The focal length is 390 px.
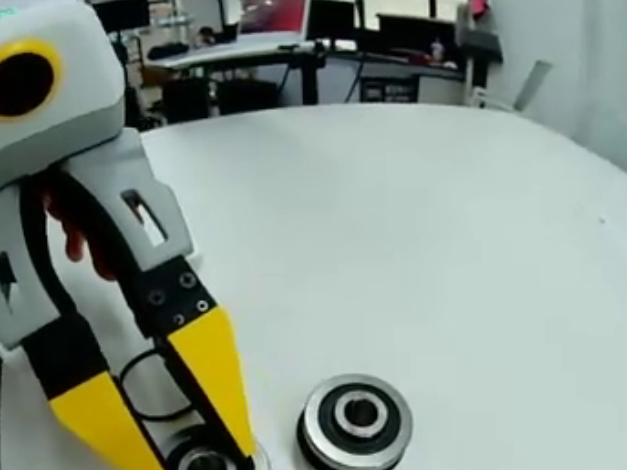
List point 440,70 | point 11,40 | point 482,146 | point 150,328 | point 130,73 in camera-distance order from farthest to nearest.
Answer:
1. point 130,73
2. point 440,70
3. point 482,146
4. point 150,328
5. point 11,40

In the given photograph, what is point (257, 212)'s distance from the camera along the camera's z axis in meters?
0.301

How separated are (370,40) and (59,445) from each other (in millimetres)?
2810

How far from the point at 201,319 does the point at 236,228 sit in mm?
166

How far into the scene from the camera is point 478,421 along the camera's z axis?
0.150 m

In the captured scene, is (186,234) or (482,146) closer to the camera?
(186,234)

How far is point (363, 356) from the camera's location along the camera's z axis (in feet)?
0.590

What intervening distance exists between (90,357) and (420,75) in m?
2.388

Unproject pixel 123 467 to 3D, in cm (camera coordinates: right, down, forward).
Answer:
(-5.2, 6.6, 8.5)

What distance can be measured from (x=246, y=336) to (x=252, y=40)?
77.8 centimetres

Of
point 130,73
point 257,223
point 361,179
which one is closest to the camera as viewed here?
point 257,223

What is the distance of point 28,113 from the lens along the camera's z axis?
94 mm

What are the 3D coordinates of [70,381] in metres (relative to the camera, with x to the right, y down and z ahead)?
(-0.069, 0.041, 0.089)

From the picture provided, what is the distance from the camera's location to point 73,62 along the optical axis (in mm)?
97

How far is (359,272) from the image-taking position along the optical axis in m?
0.240

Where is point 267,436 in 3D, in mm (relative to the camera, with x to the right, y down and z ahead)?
(-16, 79, 137)

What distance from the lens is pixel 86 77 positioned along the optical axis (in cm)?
10.4

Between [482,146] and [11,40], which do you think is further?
[482,146]

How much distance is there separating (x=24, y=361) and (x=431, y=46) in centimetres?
286.4

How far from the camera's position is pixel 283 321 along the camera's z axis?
196 millimetres

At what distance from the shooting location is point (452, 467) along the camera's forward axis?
0.427 ft

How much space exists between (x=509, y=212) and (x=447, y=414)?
265 mm
